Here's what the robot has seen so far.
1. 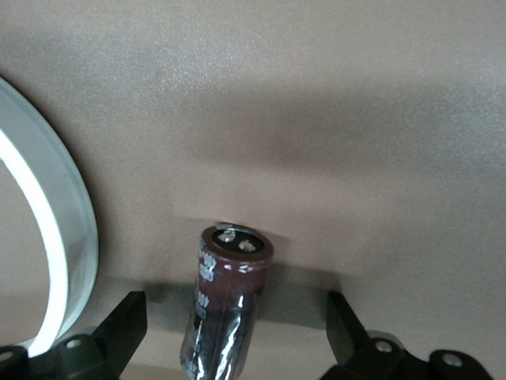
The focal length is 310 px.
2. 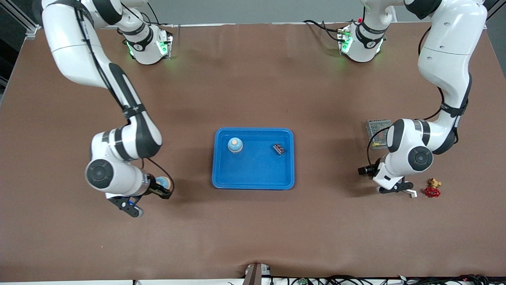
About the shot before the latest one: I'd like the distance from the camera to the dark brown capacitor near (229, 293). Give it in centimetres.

~11.3 cm

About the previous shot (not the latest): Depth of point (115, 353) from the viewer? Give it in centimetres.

~11.9 cm

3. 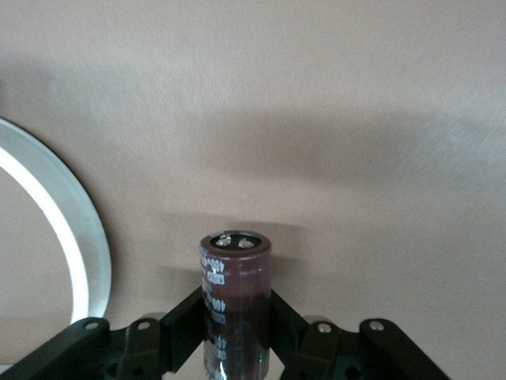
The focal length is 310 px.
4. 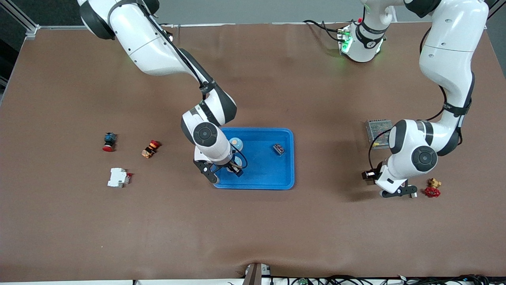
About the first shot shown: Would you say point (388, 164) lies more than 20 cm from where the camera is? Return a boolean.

false

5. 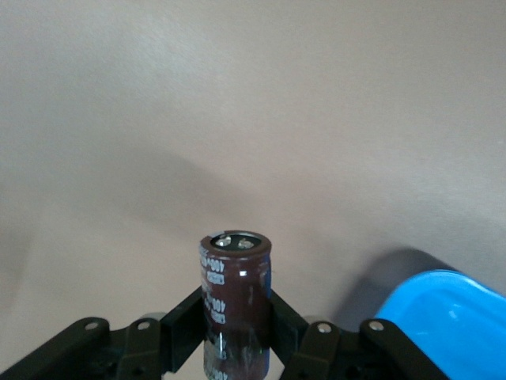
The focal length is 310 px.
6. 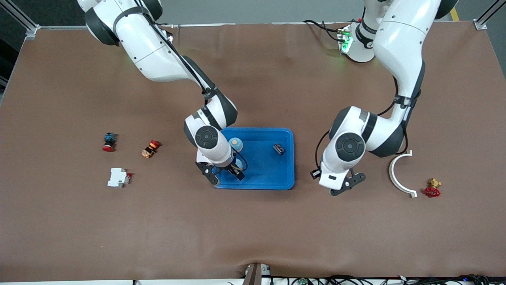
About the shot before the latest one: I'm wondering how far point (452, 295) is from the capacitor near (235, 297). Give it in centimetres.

~20.4 cm

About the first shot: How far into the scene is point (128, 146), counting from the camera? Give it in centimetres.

~12.8 cm

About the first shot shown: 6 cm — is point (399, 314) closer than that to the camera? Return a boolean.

false

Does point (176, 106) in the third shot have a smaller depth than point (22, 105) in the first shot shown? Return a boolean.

false

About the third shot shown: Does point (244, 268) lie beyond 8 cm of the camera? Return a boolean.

true

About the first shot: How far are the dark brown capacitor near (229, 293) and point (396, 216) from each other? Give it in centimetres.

~7.5 cm

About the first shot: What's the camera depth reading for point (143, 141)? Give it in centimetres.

~12.7 cm

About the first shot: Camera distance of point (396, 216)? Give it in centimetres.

~12.8 cm

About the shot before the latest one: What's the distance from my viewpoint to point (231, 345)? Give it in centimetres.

~12.1 cm

